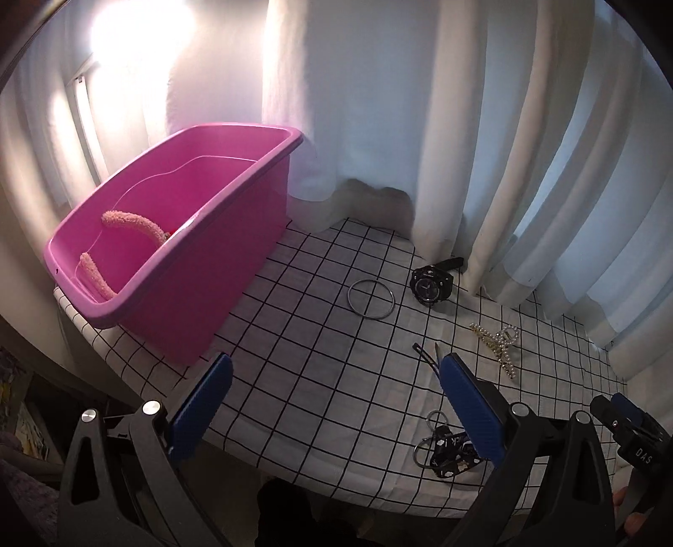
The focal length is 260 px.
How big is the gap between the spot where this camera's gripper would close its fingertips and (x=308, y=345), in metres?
0.210

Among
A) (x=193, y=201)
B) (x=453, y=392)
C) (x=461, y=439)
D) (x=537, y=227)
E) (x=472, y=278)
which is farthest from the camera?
(x=193, y=201)

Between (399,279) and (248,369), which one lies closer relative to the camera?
(248,369)

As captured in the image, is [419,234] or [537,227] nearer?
[537,227]

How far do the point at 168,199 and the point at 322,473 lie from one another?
483 mm

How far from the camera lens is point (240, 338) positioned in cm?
32.5

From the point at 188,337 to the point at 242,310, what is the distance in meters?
0.103

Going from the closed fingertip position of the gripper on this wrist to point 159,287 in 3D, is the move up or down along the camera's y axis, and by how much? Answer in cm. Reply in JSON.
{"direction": "up", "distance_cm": 3.0}

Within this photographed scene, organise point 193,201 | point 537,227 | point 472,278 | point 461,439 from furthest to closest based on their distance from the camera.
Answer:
point 193,201, point 472,278, point 537,227, point 461,439

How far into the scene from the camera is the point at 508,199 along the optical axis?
0.263 m

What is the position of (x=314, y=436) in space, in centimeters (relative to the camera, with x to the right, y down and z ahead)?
(-2.6, 17.9, 25.8)

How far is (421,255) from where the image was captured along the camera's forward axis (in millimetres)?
443

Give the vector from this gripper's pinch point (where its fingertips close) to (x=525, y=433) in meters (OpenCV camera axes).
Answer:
(0.055, 0.010, -0.080)

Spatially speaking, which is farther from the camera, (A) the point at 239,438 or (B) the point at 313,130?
(B) the point at 313,130

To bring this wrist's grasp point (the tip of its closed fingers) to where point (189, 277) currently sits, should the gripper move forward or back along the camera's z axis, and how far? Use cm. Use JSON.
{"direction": "forward", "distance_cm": 9.1}

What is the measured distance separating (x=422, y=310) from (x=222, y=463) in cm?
96.5

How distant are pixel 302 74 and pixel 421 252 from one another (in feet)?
1.129

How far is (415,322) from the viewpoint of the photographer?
0.365 meters

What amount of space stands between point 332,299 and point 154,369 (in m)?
0.281

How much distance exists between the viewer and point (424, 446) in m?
0.256

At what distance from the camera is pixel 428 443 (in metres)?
0.259

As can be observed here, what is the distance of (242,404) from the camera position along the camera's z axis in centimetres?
27.3

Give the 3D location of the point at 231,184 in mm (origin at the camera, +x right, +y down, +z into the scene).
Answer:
(-103, -94, 224)

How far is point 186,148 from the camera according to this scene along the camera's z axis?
0.365 meters

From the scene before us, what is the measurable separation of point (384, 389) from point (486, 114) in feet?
1.332

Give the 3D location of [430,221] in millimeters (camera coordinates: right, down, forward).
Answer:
(145, -93, 376)

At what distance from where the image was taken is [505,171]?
255mm
